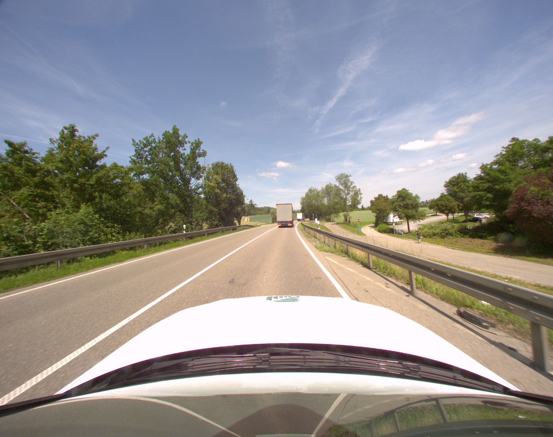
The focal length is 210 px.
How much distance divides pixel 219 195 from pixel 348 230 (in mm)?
32810

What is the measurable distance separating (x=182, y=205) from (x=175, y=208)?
2.69 meters

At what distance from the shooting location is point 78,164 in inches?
460

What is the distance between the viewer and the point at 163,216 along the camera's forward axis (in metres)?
18.6

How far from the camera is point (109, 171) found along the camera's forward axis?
12.2m

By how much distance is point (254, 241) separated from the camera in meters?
14.1

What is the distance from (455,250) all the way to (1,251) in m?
33.6

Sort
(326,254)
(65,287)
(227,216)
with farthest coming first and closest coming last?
(227,216)
(326,254)
(65,287)

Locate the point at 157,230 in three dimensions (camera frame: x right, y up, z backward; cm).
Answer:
(-1038, -110, -1749)

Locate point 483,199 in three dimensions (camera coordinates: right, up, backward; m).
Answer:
(27.40, 2.40, -27.97)

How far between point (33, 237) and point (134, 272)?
19.7 feet

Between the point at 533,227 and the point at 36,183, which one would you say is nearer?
the point at 36,183

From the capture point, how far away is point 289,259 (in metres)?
7.72

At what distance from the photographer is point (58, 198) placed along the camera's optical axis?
11.9m

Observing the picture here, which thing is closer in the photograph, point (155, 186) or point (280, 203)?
point (155, 186)

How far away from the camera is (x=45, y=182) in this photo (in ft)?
37.6

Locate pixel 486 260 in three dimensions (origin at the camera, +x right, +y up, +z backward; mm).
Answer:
(18404, -3749, -18427)

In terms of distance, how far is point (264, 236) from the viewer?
59.9ft

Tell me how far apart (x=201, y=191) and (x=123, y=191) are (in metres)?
16.4

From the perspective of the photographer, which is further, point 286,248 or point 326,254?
point 286,248

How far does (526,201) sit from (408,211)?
64.1 feet

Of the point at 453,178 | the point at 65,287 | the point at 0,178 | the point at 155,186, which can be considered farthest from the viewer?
the point at 453,178

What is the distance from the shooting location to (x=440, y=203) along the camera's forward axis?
4679cm
